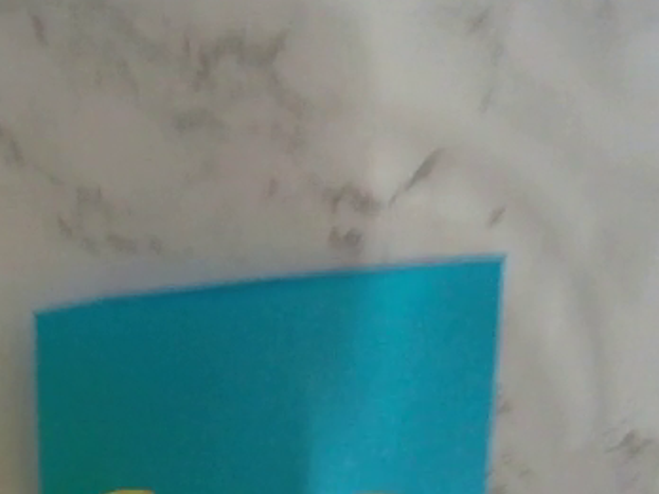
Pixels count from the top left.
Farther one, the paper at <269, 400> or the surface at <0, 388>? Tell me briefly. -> The paper at <269, 400> is further.
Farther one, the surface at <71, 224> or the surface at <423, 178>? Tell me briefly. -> The surface at <423, 178> is further.
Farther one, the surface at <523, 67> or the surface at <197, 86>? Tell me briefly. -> The surface at <523, 67> is further.
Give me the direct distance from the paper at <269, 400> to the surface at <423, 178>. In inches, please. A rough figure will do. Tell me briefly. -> Approximately 2 inches.
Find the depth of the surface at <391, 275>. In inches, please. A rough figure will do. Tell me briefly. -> It's roughly 5 inches from the lens.
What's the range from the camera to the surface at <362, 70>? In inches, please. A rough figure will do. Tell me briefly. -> 5 inches, roughly.
